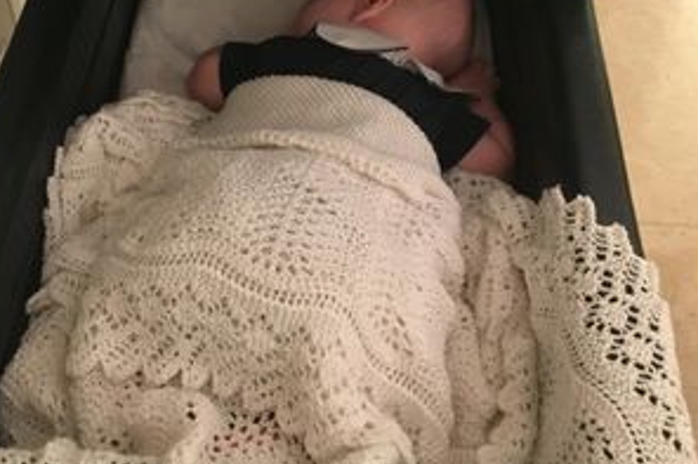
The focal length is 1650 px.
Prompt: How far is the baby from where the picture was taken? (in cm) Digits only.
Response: 129.8

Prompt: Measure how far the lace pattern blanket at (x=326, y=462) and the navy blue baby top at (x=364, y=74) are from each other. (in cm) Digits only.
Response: 33.5

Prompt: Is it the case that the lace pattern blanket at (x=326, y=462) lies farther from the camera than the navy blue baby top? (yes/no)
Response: no

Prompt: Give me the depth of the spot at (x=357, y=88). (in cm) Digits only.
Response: 124.0

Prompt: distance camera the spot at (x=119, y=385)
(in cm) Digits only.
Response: 108.4

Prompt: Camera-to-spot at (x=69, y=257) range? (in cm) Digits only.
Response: 117.4

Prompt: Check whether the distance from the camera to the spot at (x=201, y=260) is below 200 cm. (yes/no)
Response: yes

